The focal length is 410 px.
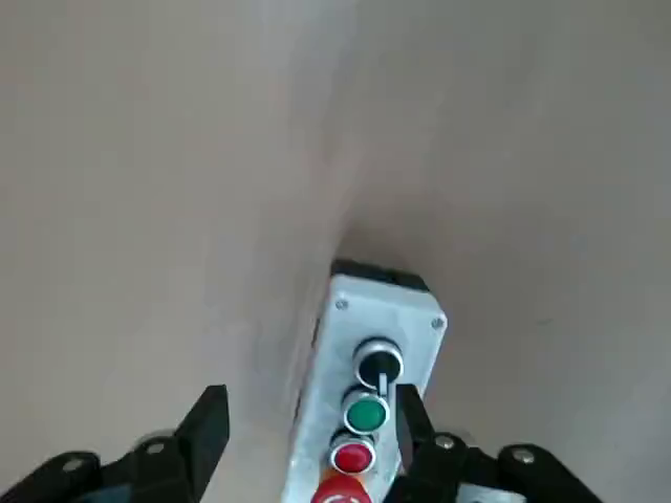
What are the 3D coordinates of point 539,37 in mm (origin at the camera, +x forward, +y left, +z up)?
(250, -126, 135)

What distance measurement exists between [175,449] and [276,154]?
0.655 feet

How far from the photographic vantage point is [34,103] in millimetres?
255

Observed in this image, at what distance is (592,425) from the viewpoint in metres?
0.34

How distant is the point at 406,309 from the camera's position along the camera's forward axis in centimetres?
23.0

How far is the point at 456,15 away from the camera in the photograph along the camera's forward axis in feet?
0.81

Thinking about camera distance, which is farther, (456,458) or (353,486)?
(353,486)

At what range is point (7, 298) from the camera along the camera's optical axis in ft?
0.96

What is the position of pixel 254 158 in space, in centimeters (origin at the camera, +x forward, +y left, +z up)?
(26.8, 5.5, 6.3)

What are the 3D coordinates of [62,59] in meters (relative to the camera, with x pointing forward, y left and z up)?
(0.248, 0.169, 0.120)

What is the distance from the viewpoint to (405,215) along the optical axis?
282 mm

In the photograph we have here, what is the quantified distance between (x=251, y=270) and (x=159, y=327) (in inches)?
3.31

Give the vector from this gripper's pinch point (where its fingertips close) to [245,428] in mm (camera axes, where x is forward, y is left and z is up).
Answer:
(177, 66, -89)

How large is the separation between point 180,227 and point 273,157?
0.267 feet

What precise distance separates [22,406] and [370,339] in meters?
0.29

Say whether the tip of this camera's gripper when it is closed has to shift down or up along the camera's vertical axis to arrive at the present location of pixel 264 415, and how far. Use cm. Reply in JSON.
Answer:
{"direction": "down", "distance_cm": 7.7}

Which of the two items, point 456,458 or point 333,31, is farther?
point 333,31

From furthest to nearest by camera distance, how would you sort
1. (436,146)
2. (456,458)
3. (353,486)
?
(436,146), (353,486), (456,458)

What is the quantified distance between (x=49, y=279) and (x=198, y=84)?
17.7 cm

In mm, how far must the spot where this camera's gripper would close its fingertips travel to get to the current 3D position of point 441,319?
105

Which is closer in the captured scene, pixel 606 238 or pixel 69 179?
pixel 69 179

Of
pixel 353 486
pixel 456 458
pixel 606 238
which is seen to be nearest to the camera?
pixel 456 458

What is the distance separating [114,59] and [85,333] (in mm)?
196

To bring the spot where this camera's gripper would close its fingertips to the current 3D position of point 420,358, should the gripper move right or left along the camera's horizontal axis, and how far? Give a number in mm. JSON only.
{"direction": "right", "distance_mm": 58}

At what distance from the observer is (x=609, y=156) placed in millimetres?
274

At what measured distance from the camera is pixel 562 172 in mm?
276

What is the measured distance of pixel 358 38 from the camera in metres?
0.25
